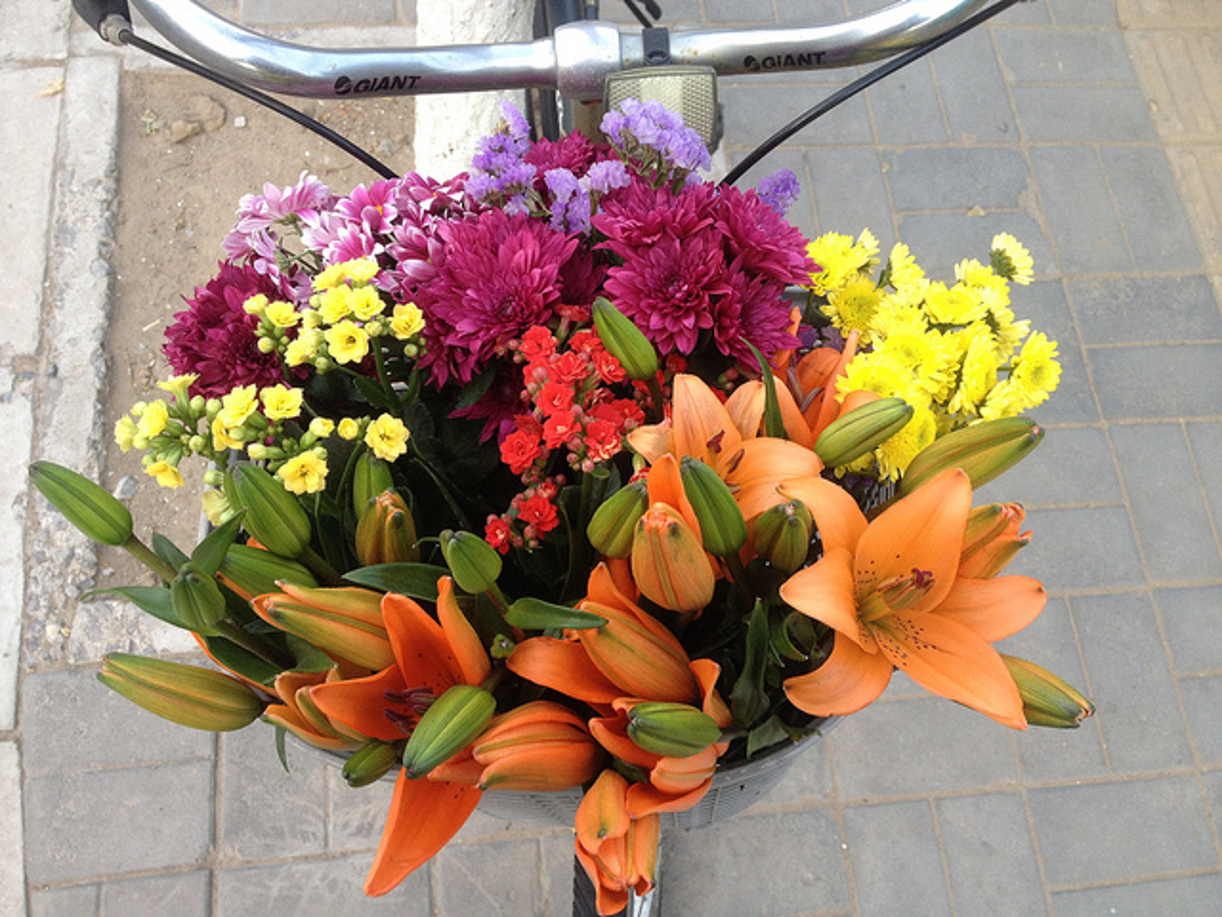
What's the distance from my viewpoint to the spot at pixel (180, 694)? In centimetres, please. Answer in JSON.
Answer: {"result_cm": 65.1}
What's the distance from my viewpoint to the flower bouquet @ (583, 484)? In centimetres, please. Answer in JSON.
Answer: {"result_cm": 68.4}
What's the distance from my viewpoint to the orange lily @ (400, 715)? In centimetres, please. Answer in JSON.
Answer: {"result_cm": 63.9}
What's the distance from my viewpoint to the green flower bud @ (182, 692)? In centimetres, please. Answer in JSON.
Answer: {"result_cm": 65.1}
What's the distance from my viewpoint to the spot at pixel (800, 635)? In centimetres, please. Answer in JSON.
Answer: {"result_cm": 66.9}
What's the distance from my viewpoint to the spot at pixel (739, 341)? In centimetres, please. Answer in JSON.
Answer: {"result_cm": 71.7}
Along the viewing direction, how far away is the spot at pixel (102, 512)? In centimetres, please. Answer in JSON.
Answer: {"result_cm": 64.5}
